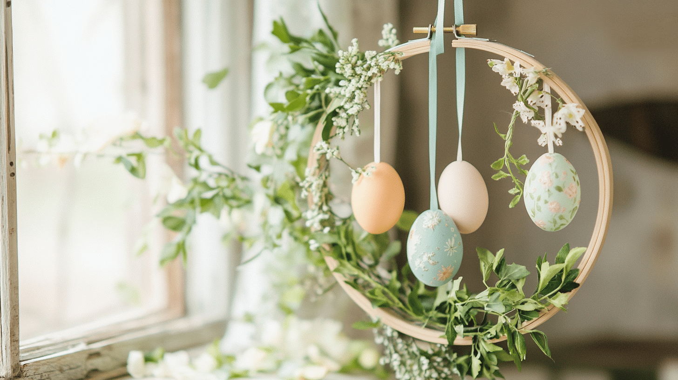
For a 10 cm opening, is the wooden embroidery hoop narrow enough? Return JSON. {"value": false}
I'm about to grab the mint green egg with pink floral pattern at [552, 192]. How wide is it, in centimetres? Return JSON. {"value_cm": 4.1}
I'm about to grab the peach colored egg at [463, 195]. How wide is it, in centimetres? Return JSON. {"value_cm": 4.0}
